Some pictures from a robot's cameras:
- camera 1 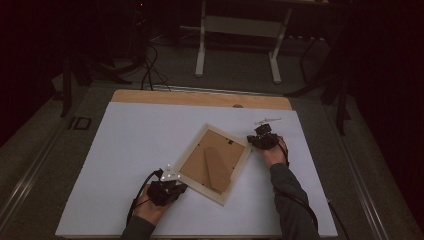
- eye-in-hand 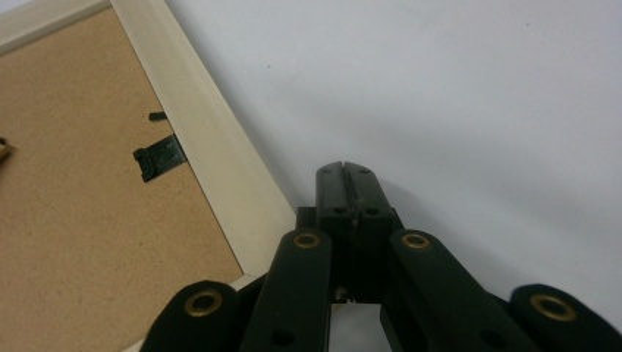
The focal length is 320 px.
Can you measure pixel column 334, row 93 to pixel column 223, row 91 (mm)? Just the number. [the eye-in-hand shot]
52
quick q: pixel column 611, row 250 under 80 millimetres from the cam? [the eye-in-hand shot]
No.
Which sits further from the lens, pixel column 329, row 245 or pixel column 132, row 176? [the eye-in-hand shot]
pixel column 132, row 176
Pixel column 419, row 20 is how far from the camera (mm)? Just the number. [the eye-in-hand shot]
163
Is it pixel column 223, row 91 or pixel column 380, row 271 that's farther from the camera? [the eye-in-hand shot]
pixel column 223, row 91
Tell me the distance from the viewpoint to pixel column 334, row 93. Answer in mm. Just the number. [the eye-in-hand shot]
148
